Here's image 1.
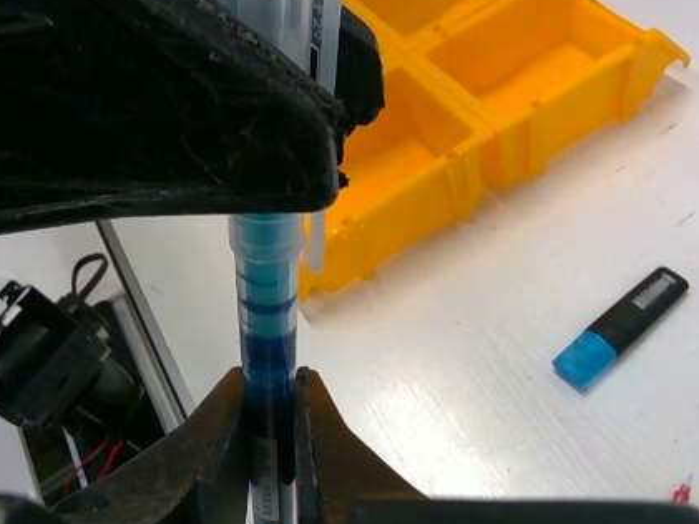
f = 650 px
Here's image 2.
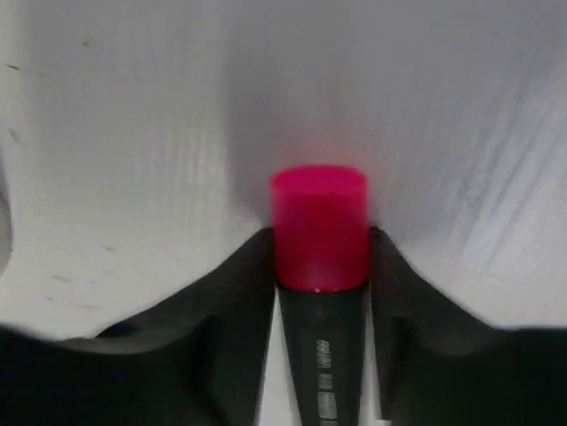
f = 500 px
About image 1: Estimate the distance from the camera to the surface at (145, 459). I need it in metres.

Approx. 0.088 metres

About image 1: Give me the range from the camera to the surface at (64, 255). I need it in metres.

Approx. 0.610 metres

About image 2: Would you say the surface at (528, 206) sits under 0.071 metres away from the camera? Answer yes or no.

No

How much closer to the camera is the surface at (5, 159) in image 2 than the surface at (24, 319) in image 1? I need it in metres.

0.233 metres

